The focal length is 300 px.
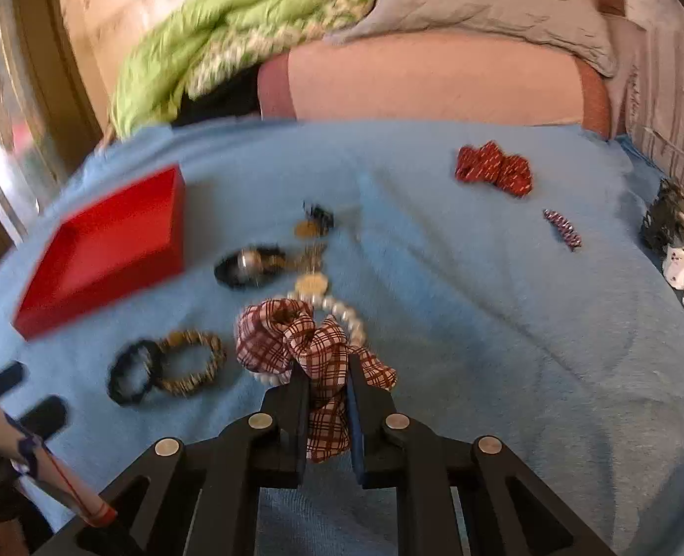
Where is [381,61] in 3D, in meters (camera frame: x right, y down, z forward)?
(0.083, -0.424, 0.480)

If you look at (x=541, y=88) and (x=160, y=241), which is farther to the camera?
(x=541, y=88)

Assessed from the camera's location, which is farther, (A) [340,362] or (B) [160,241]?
(B) [160,241]

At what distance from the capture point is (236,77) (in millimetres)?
564

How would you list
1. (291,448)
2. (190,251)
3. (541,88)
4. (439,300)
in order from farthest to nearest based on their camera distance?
(541,88), (190,251), (439,300), (291,448)

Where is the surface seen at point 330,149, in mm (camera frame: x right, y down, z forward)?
(-15, -187, 415)

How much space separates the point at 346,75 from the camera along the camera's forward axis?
0.506 m

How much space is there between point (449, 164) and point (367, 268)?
0.691 feet

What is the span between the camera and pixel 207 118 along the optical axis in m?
0.620

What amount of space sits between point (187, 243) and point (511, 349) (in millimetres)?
309

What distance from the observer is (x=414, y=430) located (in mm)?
70

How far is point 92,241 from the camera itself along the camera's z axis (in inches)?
12.99

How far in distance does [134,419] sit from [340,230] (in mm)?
228

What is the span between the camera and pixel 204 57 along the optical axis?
552 millimetres

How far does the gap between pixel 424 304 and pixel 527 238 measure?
0.420 feet

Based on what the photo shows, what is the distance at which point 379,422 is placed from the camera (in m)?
0.074

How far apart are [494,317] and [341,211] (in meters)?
0.175

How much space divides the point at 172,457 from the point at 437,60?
65.5 cm

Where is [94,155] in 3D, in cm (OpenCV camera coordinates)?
(-73.5, -37.5, 62.4)

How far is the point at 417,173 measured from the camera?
0.333m

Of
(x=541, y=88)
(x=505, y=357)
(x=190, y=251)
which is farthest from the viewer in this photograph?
(x=541, y=88)

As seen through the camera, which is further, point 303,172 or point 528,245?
point 303,172

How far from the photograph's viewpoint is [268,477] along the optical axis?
0.060m
